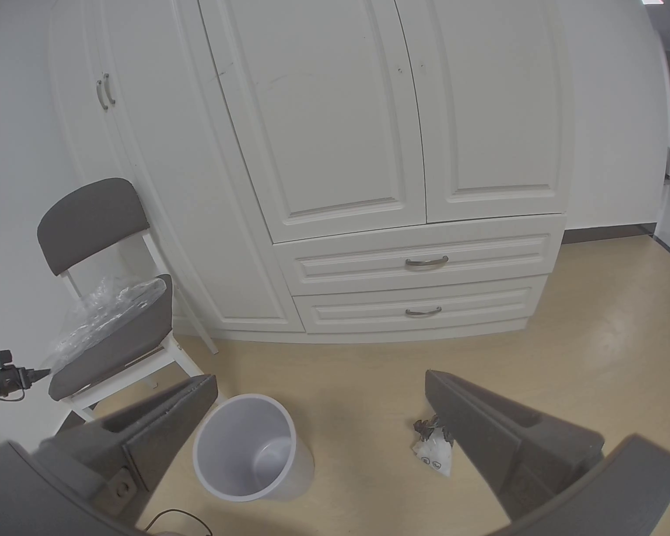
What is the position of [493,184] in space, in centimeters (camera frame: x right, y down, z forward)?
(36.4, -18.6, 44.4)

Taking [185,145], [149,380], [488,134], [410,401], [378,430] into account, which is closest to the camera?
[488,134]

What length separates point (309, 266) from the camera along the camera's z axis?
62.5 cm

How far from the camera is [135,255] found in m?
0.71

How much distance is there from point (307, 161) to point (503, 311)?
0.73 meters

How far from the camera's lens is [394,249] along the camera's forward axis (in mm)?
561

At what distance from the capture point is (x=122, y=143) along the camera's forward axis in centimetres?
45.8

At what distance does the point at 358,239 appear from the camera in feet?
1.83

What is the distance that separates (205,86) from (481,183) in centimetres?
66.5

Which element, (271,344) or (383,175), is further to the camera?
(271,344)

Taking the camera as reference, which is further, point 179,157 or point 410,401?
point 410,401

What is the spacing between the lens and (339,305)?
69.8cm

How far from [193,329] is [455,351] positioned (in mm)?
1101

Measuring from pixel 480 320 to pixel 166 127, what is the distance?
107.8cm

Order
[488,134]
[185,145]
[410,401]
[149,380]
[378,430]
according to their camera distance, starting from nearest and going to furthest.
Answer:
[488,134] → [185,145] → [378,430] → [410,401] → [149,380]

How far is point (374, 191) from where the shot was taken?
49.5 cm

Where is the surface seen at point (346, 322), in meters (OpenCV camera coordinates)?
(0.039, 0.178, 0.741)

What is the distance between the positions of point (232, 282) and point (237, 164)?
0.39 meters

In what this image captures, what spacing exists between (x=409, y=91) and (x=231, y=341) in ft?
3.50

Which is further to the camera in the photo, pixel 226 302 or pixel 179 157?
pixel 226 302

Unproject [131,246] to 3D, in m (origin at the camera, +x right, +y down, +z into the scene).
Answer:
(-0.795, -0.080, 0.685)

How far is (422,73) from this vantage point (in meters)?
0.34

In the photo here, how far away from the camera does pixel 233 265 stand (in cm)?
66.6
